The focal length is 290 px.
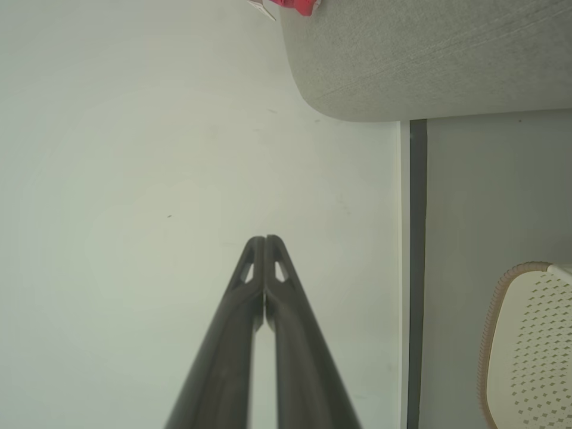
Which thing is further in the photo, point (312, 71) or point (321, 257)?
point (321, 257)

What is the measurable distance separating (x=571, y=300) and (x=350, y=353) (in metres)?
0.49

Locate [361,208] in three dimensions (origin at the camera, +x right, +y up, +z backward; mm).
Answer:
(172, 11, -658)

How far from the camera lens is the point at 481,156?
0.52 metres

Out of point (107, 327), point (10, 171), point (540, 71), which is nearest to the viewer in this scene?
point (540, 71)

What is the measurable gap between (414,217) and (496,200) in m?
0.19

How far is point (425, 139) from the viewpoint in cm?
64.1

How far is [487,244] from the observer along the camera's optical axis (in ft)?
1.76

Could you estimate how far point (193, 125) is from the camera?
55.1 centimetres

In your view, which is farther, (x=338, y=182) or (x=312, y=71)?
(x=338, y=182)

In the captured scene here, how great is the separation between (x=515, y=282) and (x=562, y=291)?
0.08 meters

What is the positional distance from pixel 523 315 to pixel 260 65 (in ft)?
1.87

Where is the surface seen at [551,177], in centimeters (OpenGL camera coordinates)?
(37.2, 5.1, -40.7)

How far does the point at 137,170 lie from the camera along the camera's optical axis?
1.808ft

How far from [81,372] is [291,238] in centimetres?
55.8

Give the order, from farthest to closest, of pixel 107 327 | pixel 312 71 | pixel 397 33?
1. pixel 107 327
2. pixel 312 71
3. pixel 397 33

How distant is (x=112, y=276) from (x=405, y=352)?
0.74m

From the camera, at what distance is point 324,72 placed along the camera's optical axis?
0.33 meters

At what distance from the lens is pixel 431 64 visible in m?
0.20

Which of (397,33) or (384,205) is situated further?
(384,205)

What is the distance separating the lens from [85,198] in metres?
0.54

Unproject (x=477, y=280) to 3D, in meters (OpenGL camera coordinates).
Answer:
(0.374, -0.129, -0.573)

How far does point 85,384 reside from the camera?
0.64m
